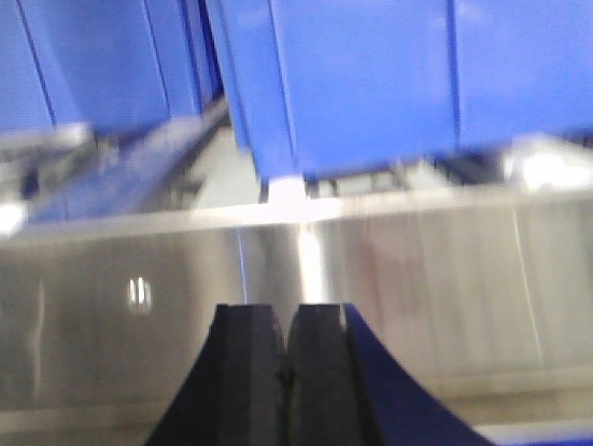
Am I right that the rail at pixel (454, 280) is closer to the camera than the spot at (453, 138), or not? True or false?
True
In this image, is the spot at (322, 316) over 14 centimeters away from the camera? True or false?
False
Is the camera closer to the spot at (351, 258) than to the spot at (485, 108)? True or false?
True
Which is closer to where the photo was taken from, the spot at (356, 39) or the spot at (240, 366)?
Between the spot at (356, 39) and the spot at (240, 366), the one more in the foreground is the spot at (240, 366).
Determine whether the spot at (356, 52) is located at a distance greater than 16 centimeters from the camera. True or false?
True
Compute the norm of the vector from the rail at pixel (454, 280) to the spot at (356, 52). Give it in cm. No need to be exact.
The distance of the rail at pixel (454, 280) from the spot at (356, 52) is about 15 centimeters.
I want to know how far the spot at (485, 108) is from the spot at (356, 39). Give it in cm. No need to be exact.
distance from the spot at (485, 108) to the spot at (356, 39) is roughly 9 centimeters
